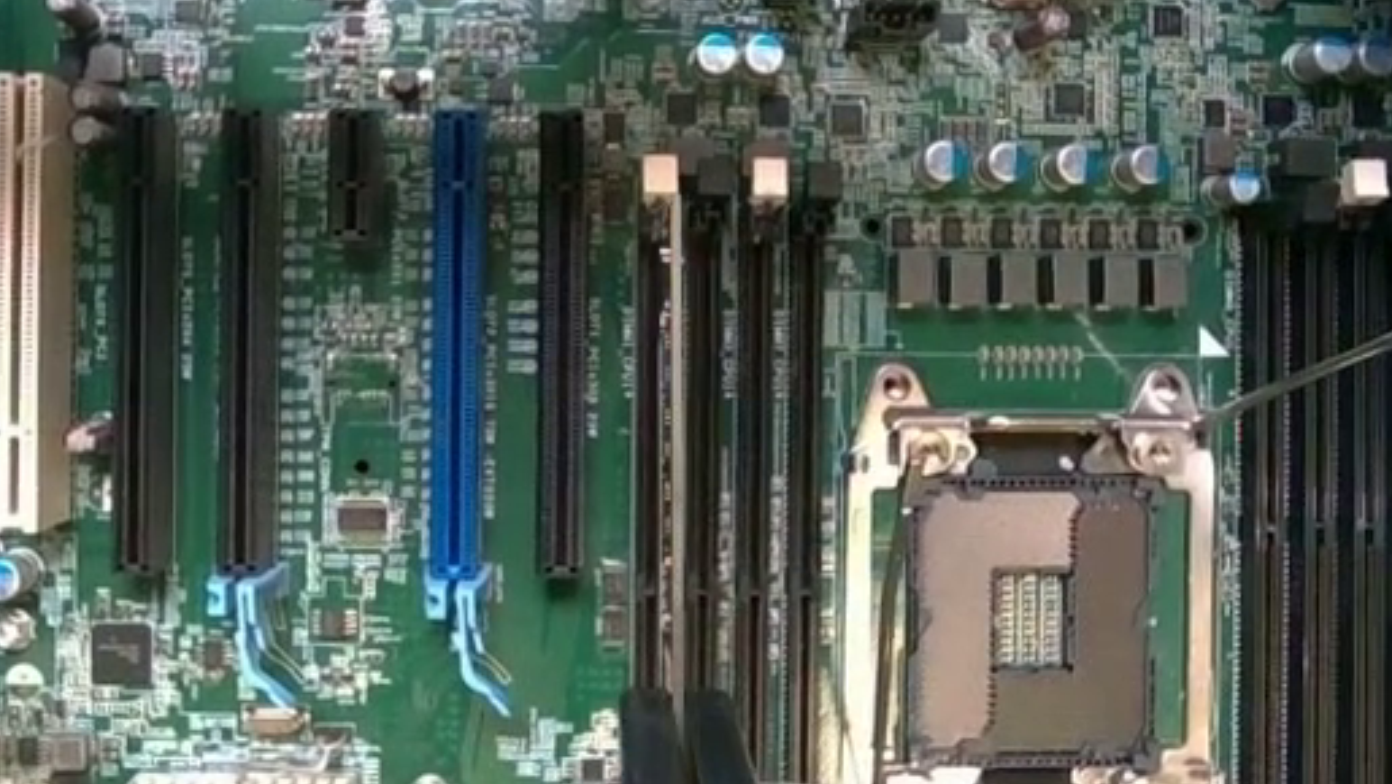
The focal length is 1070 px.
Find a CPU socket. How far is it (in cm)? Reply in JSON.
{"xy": [1031, 596], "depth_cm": 21.5}
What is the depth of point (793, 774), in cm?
21.2
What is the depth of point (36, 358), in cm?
19.7
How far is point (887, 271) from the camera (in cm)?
21.6
